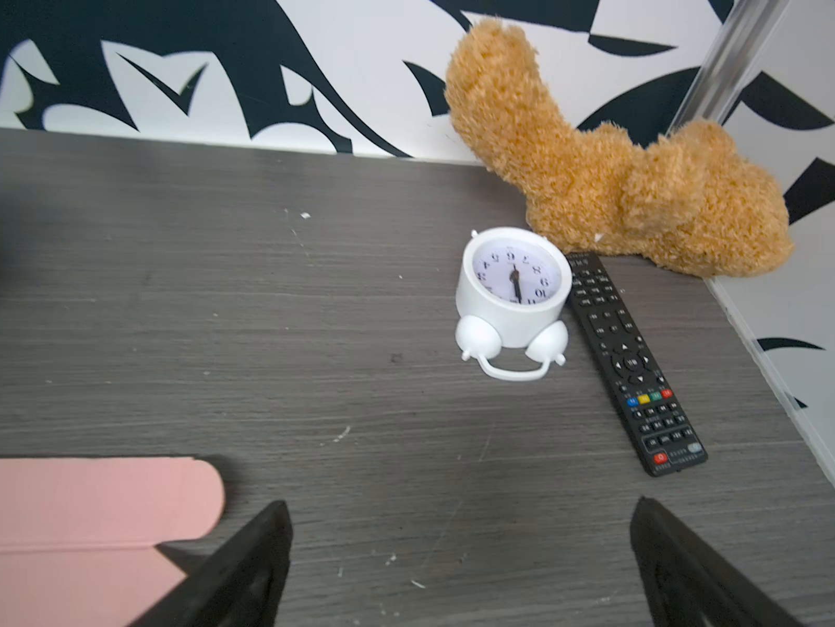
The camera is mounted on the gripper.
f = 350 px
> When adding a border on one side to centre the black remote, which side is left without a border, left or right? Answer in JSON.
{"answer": "left"}
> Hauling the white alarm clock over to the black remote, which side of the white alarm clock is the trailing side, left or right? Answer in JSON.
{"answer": "left"}
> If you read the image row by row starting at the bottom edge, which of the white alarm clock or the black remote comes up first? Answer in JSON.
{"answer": "the black remote"}
